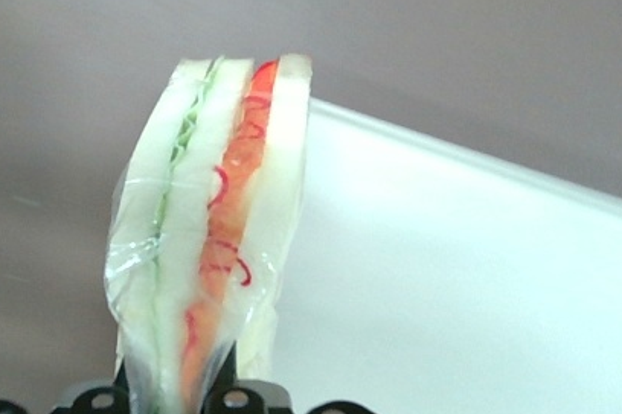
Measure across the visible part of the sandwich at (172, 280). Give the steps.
Real span ≈ 4.1 cm
Edge pixels: (106, 270), (277, 297)
Span in pixels = sqrt((277 - 106)^2 + (297 - 270)^2) = 173 px
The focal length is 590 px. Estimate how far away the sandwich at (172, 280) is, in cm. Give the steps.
Depth = focal length * real span / span in pixels = 590 * 4.1 / 173 = 14.0 cm
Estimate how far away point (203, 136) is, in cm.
16.0
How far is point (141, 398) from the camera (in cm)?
12.4
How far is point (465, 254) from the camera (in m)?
0.326
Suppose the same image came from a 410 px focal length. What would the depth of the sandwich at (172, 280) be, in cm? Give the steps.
Depth = focal length * real span / span in pixels = 410 * 4.1 / 173 = 9.7 cm
